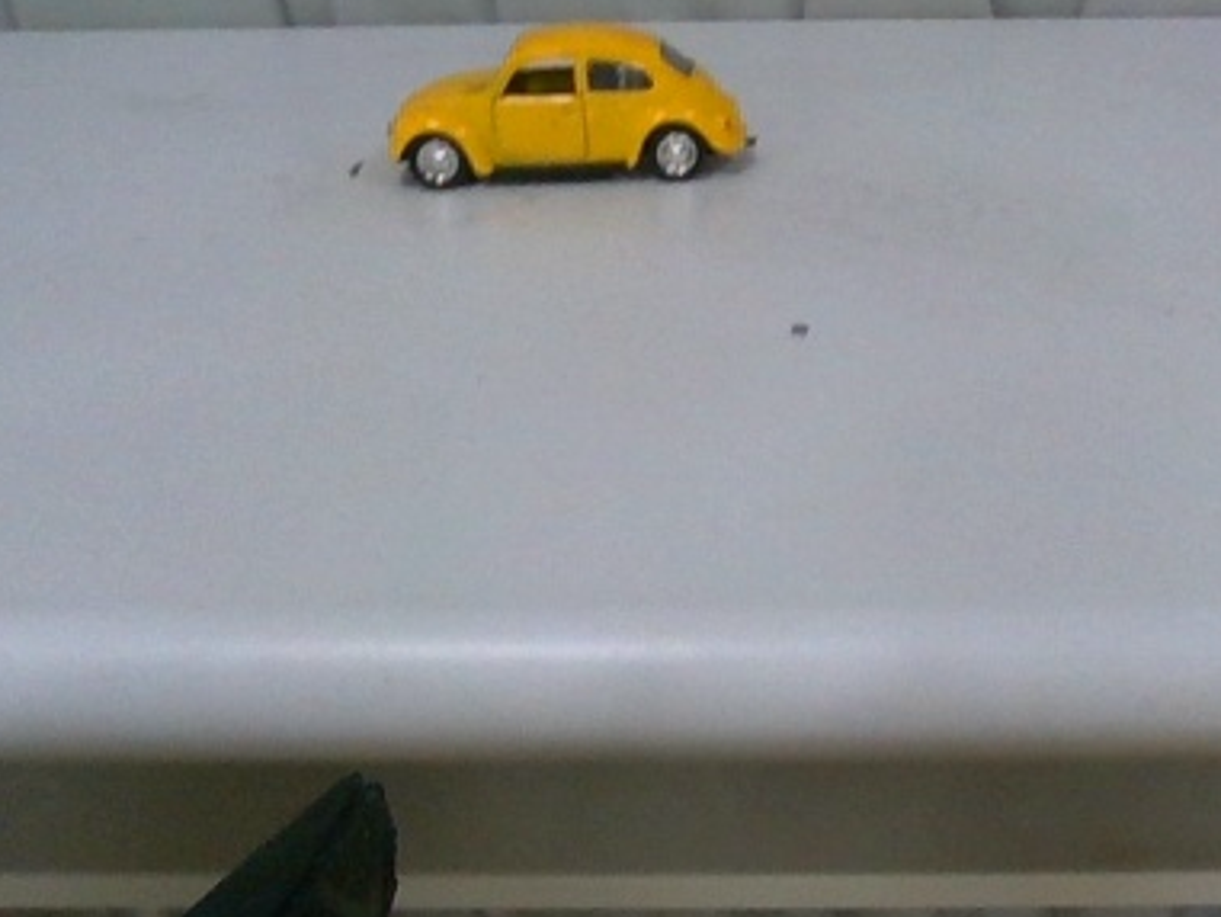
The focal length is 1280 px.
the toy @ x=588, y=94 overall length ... 11.5 cm.
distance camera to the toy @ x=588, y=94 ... 42.9 cm.
